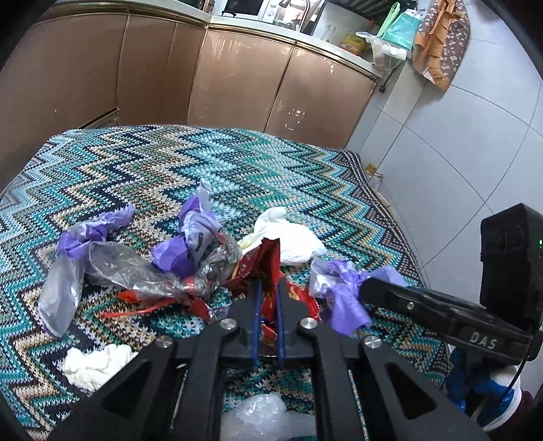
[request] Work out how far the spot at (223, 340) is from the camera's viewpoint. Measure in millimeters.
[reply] 70 mm
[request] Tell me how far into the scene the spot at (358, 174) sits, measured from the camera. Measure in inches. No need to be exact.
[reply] 14 in
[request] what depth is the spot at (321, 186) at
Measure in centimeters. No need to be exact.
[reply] 29 cm
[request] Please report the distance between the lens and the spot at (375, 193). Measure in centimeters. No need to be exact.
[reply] 33 cm
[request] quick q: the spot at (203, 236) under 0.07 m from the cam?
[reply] no
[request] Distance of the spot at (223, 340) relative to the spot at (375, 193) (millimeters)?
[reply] 347 mm
